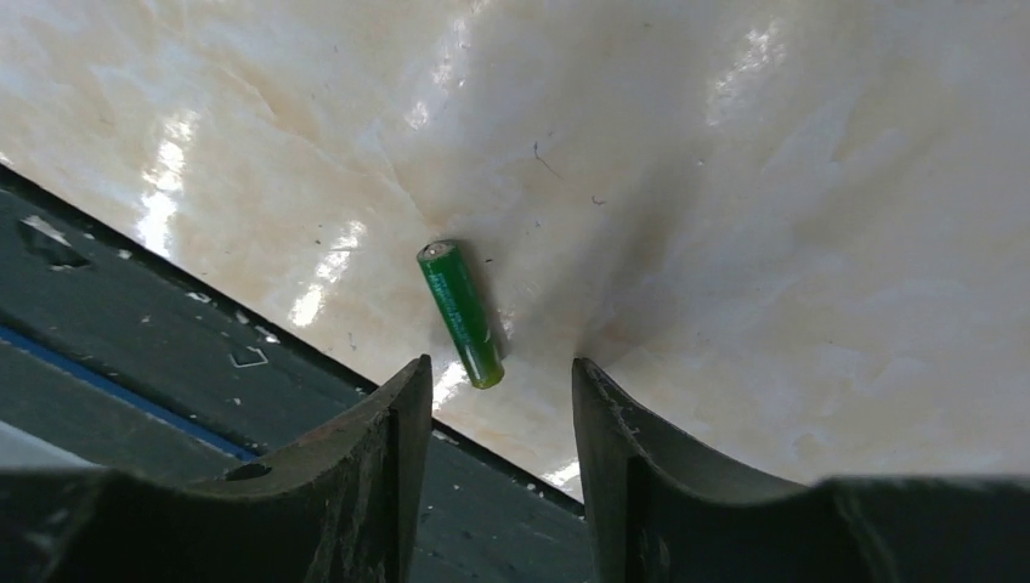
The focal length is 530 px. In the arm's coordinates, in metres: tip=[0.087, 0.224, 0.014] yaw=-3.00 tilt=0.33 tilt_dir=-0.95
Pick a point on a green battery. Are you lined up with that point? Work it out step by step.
Green battery: at (462, 313)
Spot straight below the gripper: (501, 367)
Offset right in the picture ≈ -0.009 m
Offset up in the picture ≈ 0.020 m
Picture right, in the arm's axes = (cos(yaw), sin(yaw)) = (cos(-3.00), sin(-3.00)) = (-0.990, -0.141)
Picture up, in the arm's axes = (-sin(yaw), cos(yaw)) = (0.141, -0.990)
Move = offset right · picture right + offset up · picture up = -0.009 · (-0.990, -0.141) + 0.020 · (0.141, -0.990) = (0.012, -0.019) m
Target = tip + move = (0.087, 0.224) + (0.012, -0.019) = (0.099, 0.205) m
Length of the move = √(0.012² + (-0.019)²) = 0.022 m
Lined up (within 0.02 m)? 0.022 ≥ 0.02, so no
